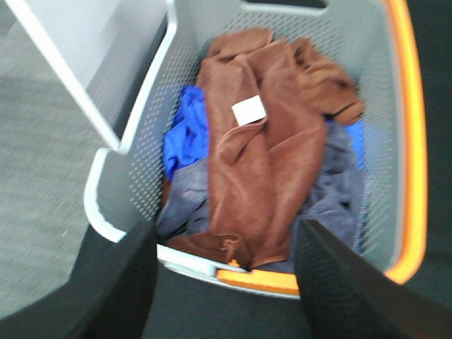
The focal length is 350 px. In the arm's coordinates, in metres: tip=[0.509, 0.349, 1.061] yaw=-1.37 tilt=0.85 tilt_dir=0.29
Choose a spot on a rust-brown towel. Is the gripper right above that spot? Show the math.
Rust-brown towel: at (264, 162)
Spot straight below the gripper: (246, 311)
Error right in the picture ≈ 0.027 m
Error up in the picture ≈ 0.148 m
Picture right, in the arm's axes = (cos(yaw), sin(yaw)) = (cos(-1.37), sin(-1.37)) = (0.199, -0.980)
Picture up, in the arm's axes = (-sin(yaw), cos(yaw)) = (0.980, 0.199)
Move = error right · picture right + error up · picture up = 0.027 · (0.199, -0.980) + 0.148 · (0.980, 0.199) = (0.150, 0.003) m
Target = tip + move = (0.509, 0.349) + (0.150, 0.003) = (0.659, 0.352) m
Length of the move = √(0.150² + 0.003²) = 0.150 m
Lined up (within 0.02 m)? 0.150 ≥ 0.02, so no
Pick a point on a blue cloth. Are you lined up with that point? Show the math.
Blue cloth: at (186, 141)
Spot straight below the gripper: (246, 311)
Error right in the picture ≈ -0.070 m
Error up in the picture ≈ 0.193 m
Picture right, in the arm's axes = (cos(yaw), sin(yaw)) = (cos(-1.37), sin(-1.37)) = (0.199, -0.980)
Picture up, in the arm's axes = (-sin(yaw), cos(yaw)) = (0.980, 0.199)
Move = error right · picture right + error up · picture up = -0.070 · (0.199, -0.980) + 0.193 · (0.980, 0.199) = (0.175, 0.107) m
Target = tip + move = (0.509, 0.349) + (0.175, 0.107) = (0.684, 0.456) m
Length of the move = √(0.175² + 0.107²) = 0.205 m
Lined up (within 0.02 m)? 0.205 ≥ 0.02, so no
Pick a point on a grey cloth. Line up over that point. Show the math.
Grey cloth: at (333, 203)
Spot straight below the gripper: (246, 311)
Error right in the picture ≈ 0.098 m
Error up in the picture ≈ 0.100 m
Picture right, in the arm's axes = (cos(yaw), sin(yaw)) = (cos(-1.37), sin(-1.37)) = (0.199, -0.980)
Picture up, in the arm's axes = (-sin(yaw), cos(yaw)) = (0.980, 0.199)
Move = error right · picture right + error up · picture up = 0.098 · (0.199, -0.980) + 0.100 · (0.980, 0.199) = (0.118, -0.076) m
Target = tip + move = (0.509, 0.349) + (0.118, -0.076) = (0.627, 0.273) m
Length of the move = √(0.118² + (-0.076)²) = 0.140 m
Lined up already (within 0.02 m)? 0.140 ≥ 0.02, so no
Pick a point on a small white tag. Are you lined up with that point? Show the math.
Small white tag: at (248, 111)
Spot straight below the gripper: (246, 311)
Error right in the picture ≈ 0.011 m
Error up in the picture ≈ 0.204 m
Picture right, in the arm's axes = (cos(yaw), sin(yaw)) = (cos(-1.37), sin(-1.37)) = (0.199, -0.980)
Picture up, in the arm's axes = (-sin(yaw), cos(yaw)) = (0.980, 0.199)
Move = error right · picture right + error up · picture up = 0.011 · (0.199, -0.980) + 0.204 · (0.980, 0.199) = (0.202, 0.030) m
Target = tip + move = (0.509, 0.349) + (0.202, 0.030) = (0.711, 0.379) m
Length of the move = √(0.202² + 0.030²) = 0.204 m
Lined up (within 0.02 m)? 0.204 ≥ 0.02, so no
